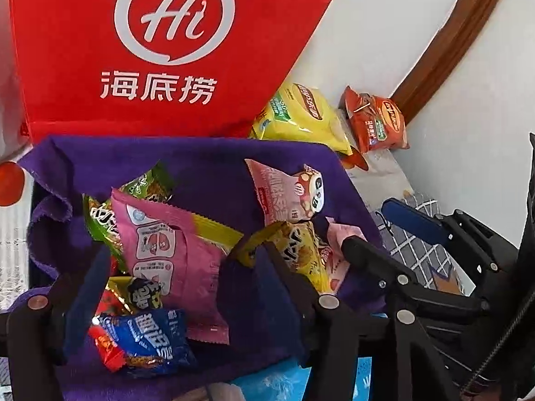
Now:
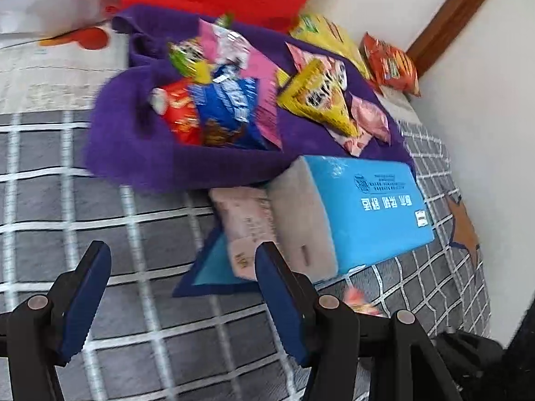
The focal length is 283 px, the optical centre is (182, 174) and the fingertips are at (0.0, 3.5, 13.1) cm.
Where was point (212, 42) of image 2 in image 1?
[129, 231]
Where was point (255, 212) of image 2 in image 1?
out of view
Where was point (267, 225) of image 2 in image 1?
out of view
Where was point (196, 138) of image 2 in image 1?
[120, 358]
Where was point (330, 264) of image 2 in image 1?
out of view
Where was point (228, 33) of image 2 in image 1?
[147, 219]
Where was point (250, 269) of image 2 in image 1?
out of view
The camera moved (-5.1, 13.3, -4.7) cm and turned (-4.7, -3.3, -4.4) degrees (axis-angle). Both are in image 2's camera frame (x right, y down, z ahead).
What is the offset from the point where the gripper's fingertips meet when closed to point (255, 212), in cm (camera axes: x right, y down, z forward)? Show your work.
In image 1: out of view, so can't triangulate
Estimated depth ≈ 19.7 cm
Right of the camera = (x − centre x) × depth ÷ focal length = (255 − 182) × 19.7 ÷ 283 = 5.1 cm
Down from the camera = (y − centre y) × depth ÷ focal length = (212 − 174) × 19.7 ÷ 283 = 2.6 cm
From the fingertips = (right, down, depth) − fingertips = (5.1, 2.6, 19.7) − (0.0, 3.5, 13.1) = (5.1, -0.9, 6.6) cm
Would closing now pinch that exact spot? no
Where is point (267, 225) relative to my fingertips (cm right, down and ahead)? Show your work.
In image 1: out of view, so can't triangulate
Estimated depth ≈ 19.2 cm
Right of the camera ≈ 6.0 cm
Down from the camera ≈ 3.6 cm
From the fingertips = (right, down, depth) − fingertips = (6.0, 3.6, 19.2) − (0.0, 3.5, 13.1) = (6.0, 0.1, 6.1) cm
Would closing now pinch that exact spot? no
